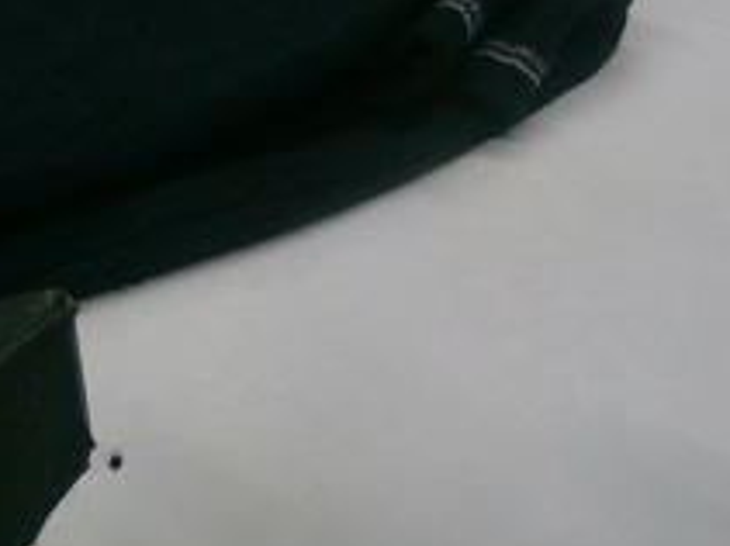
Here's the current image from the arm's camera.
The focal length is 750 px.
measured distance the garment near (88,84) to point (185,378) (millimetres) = 100
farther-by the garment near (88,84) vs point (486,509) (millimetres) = 78
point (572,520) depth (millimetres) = 135
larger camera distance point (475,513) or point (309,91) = point (309,91)
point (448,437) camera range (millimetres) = 149
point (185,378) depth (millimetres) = 164
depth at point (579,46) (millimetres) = 252
